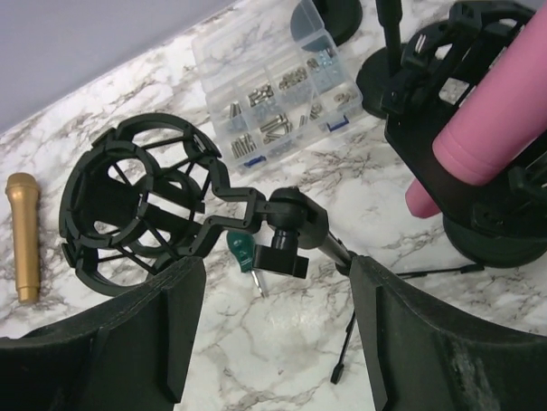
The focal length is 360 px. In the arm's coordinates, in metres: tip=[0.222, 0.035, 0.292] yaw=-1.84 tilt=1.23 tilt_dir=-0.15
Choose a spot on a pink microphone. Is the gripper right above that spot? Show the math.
Pink microphone: pixel (531, 86)
Going straight down, the gripper lands at: (277, 266)
Offset right in the image ≈ 0.103 m
Offset up in the image ≈ 0.056 m
Image right, in the arm's axes = (cos(yaw), sin(yaw)) = (cos(-1.84), sin(-1.84)) = (-0.266, -0.964)
Image up, in the arm's axes = (-sin(yaw), cos(yaw)) = (0.964, -0.266)
Move = offset right × image right + offset up × image up = 0.103 × (-0.266, -0.964) + 0.056 × (0.964, -0.266) = (0.027, -0.114) m
Goal = tip + move = (0.222, 0.035) + (0.027, -0.114) = (0.249, -0.079) m
Distance to move = √(0.027² + (-0.114)²) = 0.117 m
Lined up (within 0.02 m)? 0.117 ≥ 0.02, so no
